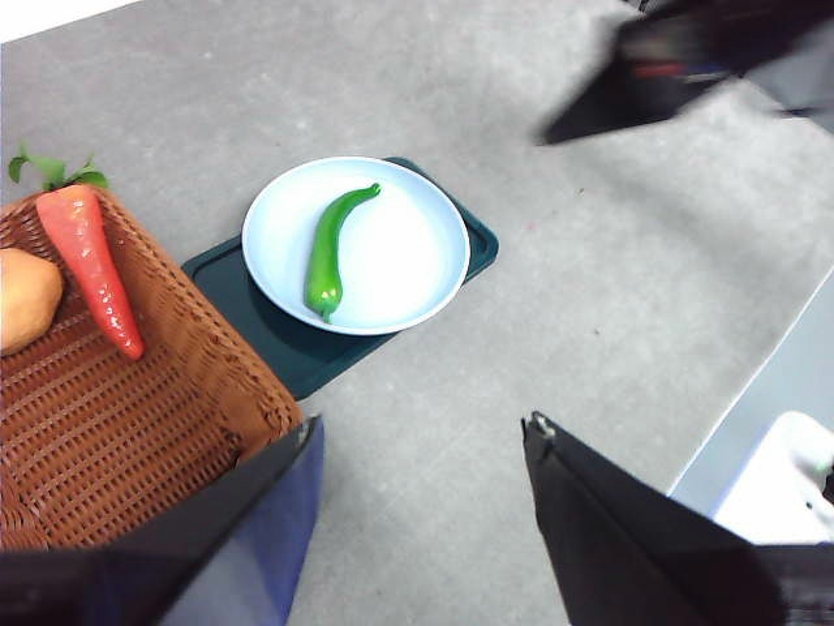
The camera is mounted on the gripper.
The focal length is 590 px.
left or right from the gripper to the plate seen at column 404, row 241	left
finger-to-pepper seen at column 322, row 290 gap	37.4 centimeters
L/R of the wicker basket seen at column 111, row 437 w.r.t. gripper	left
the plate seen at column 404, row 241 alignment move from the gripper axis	2.1 centimeters left, 6.2 centimeters down
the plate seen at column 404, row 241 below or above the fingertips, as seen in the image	above
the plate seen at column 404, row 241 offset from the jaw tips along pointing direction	44.0 centimeters
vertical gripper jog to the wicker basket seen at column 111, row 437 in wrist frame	15.7 centimeters down
